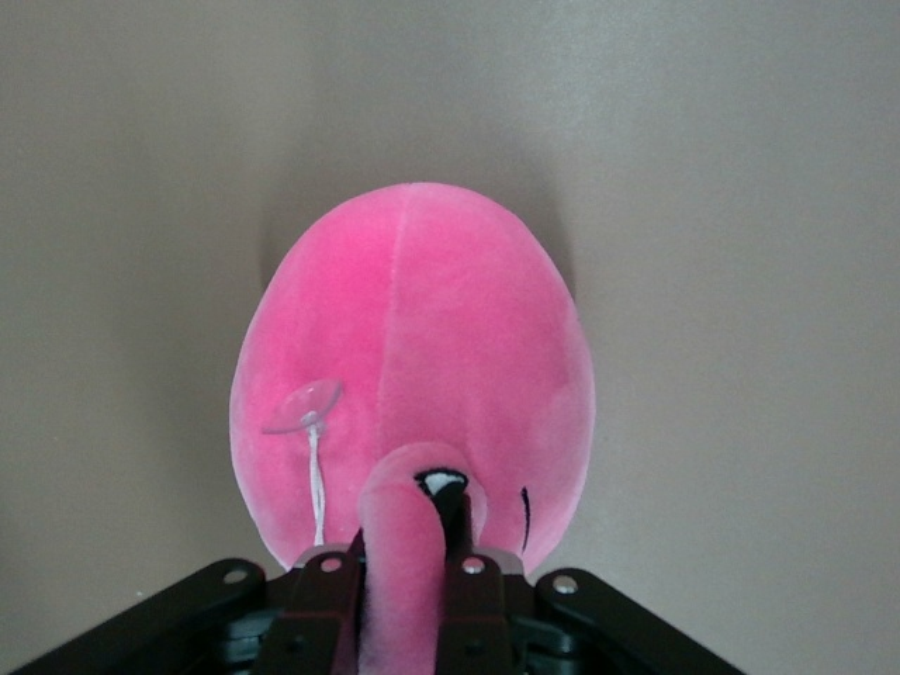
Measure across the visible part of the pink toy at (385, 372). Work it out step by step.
Actual size ≈ 13.4 cm
Endpoints: (291, 250), (533, 566)
Size in pixels = √((533 − 291)² + (566 − 250)²) = 398 px
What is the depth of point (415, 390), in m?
0.158
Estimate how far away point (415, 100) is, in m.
0.243
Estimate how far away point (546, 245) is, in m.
0.258
